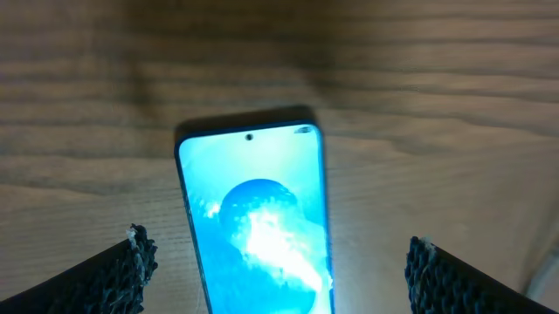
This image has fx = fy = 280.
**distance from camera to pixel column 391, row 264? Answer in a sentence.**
That's 18.2 cm.

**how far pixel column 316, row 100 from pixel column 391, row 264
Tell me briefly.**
Close to 11.7 cm.

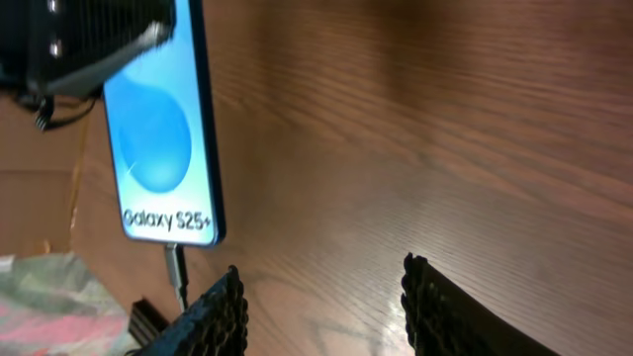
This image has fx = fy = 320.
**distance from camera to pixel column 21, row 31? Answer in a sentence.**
That's 16.2 cm.

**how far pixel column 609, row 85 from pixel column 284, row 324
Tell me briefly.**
Close to 39.3 cm.

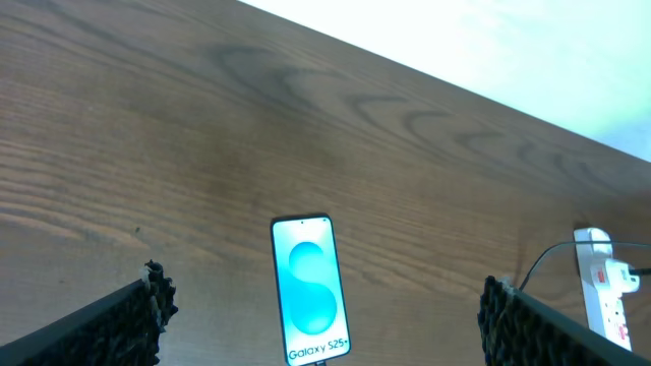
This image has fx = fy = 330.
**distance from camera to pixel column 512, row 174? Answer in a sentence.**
That's 56.3 cm.

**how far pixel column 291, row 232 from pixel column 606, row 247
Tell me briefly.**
Close to 54.2 cm.

